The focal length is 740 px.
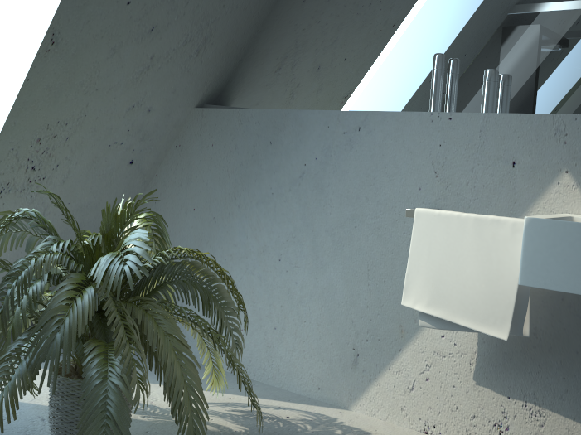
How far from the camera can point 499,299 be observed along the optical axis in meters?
2.43

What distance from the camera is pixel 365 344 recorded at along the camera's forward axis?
299 cm

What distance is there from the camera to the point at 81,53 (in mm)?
2859

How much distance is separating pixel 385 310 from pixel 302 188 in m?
0.64

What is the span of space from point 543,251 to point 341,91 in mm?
1306

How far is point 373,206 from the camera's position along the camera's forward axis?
2946 millimetres

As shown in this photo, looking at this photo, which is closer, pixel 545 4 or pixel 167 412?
pixel 545 4

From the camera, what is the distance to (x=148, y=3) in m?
2.89

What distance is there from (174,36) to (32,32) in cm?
61

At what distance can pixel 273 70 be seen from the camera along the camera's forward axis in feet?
11.1

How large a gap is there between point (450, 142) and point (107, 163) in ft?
5.26

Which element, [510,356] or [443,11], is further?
[443,11]

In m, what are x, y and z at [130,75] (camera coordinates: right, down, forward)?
(-0.68, -0.60, 3.11)

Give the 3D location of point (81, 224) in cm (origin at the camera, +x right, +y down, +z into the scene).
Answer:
(-104, 3, 362)

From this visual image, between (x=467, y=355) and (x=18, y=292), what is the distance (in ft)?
5.24

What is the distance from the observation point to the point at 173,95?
3.38 meters

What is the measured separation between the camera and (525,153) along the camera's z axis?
101 inches

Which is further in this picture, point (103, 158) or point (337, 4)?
point (103, 158)

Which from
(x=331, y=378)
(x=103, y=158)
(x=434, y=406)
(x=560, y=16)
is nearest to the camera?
(x=560, y=16)

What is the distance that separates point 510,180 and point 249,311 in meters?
1.34

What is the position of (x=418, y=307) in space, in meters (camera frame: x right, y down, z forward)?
(0.45, 0.32, 2.60)

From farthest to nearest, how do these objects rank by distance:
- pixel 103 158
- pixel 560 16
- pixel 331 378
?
pixel 103 158 > pixel 331 378 > pixel 560 16

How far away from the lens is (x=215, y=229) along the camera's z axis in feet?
11.4
